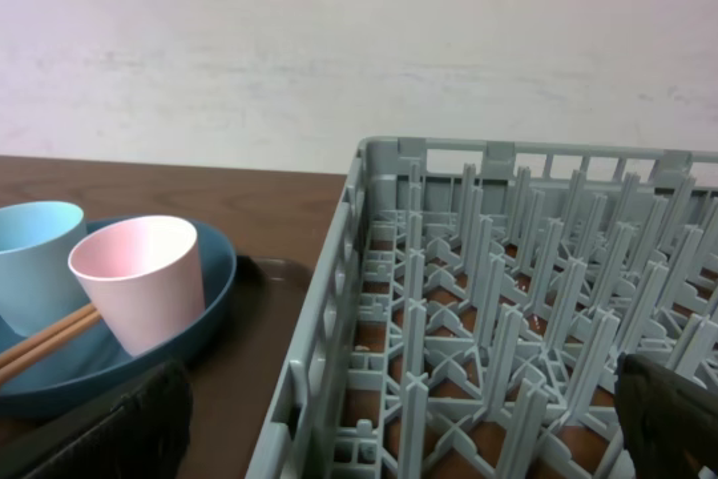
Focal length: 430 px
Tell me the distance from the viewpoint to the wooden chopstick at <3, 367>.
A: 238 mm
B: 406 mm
A
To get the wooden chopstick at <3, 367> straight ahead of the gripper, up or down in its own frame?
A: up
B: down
B
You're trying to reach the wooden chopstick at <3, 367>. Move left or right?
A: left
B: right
A
